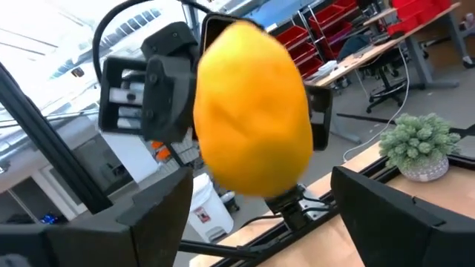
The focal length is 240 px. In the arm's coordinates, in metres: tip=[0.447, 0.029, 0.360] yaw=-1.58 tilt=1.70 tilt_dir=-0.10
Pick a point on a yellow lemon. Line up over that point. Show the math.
Yellow lemon: at (251, 110)
Spot straight below the gripper: (261, 175)
Gap right in the picture: about 0.011 m, after correcting for the viewing angle (in raw pixels, the point is left of the landing spot)
Gap up in the picture: about -0.002 m
Picture right, in the arm's axes = (cos(yaw), sin(yaw)) = (cos(-1.58), sin(-1.58)) = (-0.009, -1.000)
Picture up, in the arm's axes = (-sin(yaw), cos(yaw)) = (1.000, -0.009)
Move = gap right * picture right + gap up * picture up = 0.011 * (-0.009, -1.000) + (-0.002) * (1.000, -0.009) = (-0.002, -0.011) m
New position = tip + move = (0.447, 0.029) + (-0.002, -0.011) = (0.445, 0.018) m
Distance to move = sqrt((-0.002)^2 + (-0.011)^2) = 0.011 m
Lined up already (within 0.02 m)? 0.011 < 0.02, so yes
